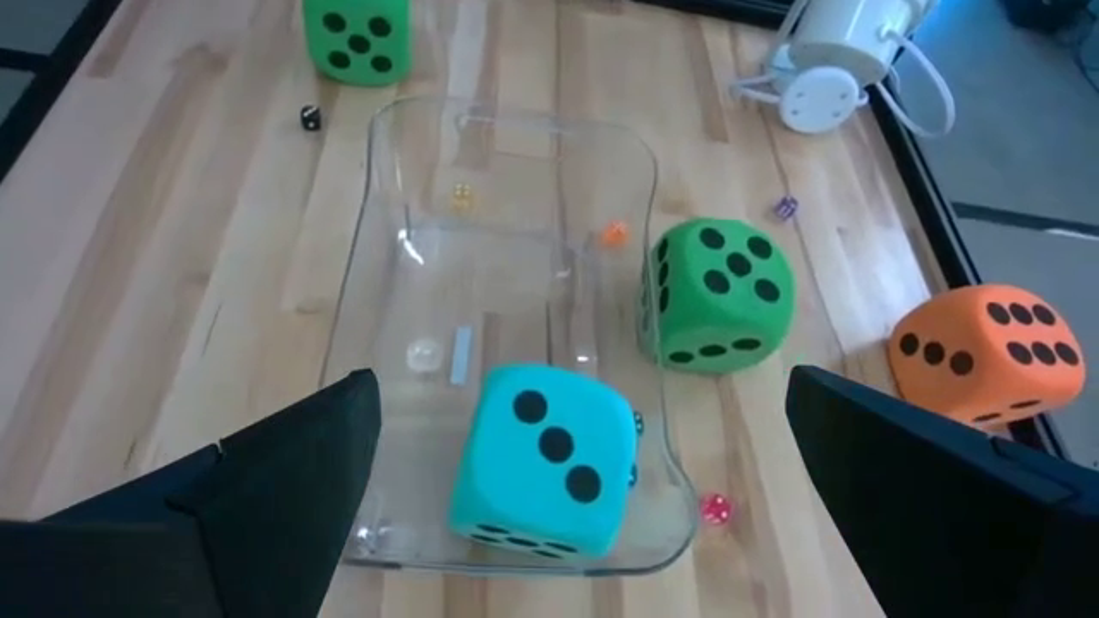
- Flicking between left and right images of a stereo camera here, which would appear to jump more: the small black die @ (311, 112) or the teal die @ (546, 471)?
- The teal die
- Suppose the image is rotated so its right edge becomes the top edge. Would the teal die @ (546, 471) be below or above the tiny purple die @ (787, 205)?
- Below
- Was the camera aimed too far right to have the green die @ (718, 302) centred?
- No
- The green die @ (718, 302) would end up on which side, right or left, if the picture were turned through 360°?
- Right
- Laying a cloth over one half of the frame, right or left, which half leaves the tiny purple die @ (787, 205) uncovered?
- Left
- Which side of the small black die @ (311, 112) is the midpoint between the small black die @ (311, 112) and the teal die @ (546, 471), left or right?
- Right
